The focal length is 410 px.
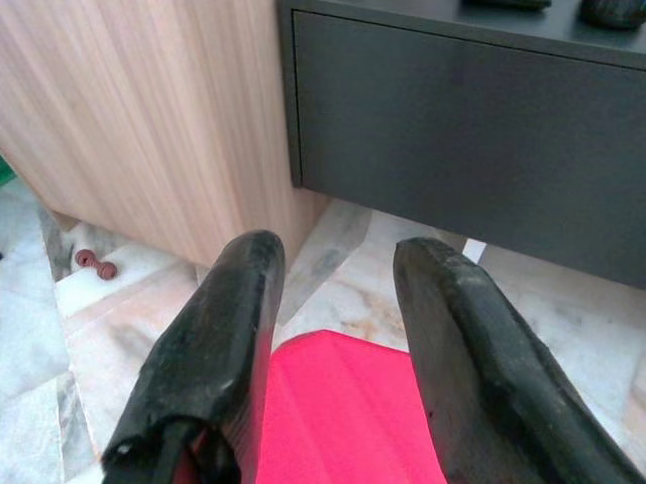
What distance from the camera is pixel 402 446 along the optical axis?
0.300 meters

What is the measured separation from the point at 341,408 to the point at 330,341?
59 millimetres

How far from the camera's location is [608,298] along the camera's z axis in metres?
0.892

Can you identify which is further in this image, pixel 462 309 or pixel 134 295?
pixel 134 295

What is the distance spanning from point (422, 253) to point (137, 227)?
0.857 metres

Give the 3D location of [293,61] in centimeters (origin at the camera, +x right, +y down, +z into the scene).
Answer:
(-3.9, -25.3, 59.6)

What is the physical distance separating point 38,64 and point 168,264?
0.500m

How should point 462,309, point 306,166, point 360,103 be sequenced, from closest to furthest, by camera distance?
point 462,309, point 360,103, point 306,166

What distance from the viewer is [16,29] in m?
0.534

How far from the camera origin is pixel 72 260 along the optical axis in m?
0.970

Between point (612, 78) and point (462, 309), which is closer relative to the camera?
point (462, 309)

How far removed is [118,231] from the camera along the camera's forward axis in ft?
2.946

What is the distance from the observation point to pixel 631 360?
2.649 feet

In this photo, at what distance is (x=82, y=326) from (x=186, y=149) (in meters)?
0.535

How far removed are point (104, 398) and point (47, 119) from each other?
0.515 metres

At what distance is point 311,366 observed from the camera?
0.344 m

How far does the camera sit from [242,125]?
574 mm

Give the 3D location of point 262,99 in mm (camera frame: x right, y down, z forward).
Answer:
(-85, -199, 604)

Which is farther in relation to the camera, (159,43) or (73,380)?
(73,380)

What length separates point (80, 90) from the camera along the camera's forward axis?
57.3cm

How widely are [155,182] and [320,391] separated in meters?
0.491

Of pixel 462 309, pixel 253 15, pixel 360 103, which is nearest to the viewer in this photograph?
pixel 462 309

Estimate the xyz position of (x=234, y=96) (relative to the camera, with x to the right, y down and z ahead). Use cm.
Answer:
(-11.3, -18.1, 53.5)
